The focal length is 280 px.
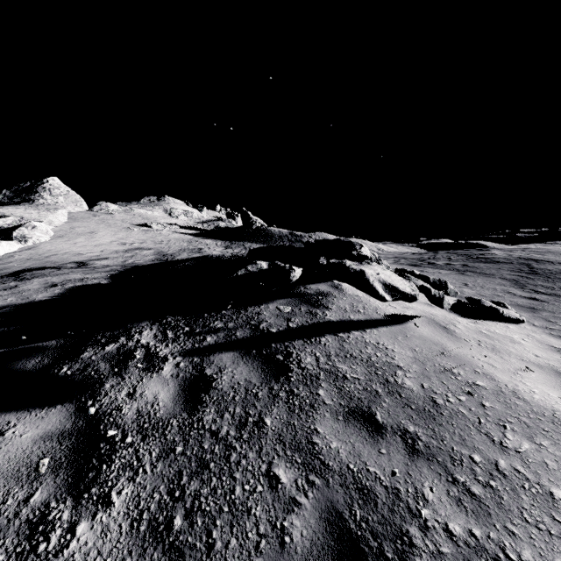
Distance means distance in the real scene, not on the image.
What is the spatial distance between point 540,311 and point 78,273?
14.3m

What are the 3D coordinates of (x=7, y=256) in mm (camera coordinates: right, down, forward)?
(-18739, -1654, 19250)

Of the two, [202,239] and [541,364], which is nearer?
[541,364]

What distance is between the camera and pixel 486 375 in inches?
140

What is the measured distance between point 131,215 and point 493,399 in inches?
2053

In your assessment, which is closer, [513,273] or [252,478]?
[252,478]

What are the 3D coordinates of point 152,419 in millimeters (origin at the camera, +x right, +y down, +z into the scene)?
(-1372, 1495, 3018)

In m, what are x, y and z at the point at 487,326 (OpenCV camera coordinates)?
(3.97, 0.88, 5.38)

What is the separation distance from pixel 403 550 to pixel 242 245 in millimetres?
33078

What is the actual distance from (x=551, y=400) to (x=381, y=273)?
232cm

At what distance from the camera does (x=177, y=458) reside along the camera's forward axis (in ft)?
8.61

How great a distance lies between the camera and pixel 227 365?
3883mm

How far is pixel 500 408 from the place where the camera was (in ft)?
10.0

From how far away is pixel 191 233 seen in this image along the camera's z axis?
136 feet

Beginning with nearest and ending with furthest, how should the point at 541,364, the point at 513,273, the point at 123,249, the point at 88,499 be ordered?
1. the point at 88,499
2. the point at 541,364
3. the point at 513,273
4. the point at 123,249

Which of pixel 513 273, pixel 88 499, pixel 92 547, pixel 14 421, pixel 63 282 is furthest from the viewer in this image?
pixel 513 273

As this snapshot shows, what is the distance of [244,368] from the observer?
150 inches

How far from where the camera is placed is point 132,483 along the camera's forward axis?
2.39 meters

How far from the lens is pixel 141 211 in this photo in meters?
50.6

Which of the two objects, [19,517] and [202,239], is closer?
[19,517]

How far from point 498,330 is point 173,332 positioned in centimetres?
586

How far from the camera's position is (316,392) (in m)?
3.36

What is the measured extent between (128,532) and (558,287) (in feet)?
40.7
